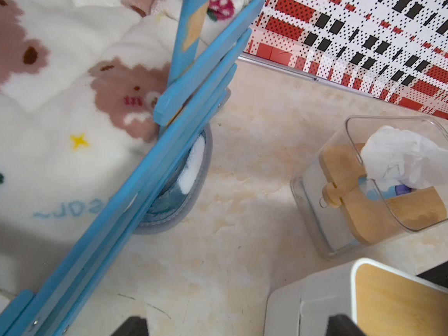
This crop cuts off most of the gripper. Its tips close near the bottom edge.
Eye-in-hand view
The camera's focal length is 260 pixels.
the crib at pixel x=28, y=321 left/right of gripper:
Left
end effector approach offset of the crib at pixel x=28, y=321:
0.010 metres
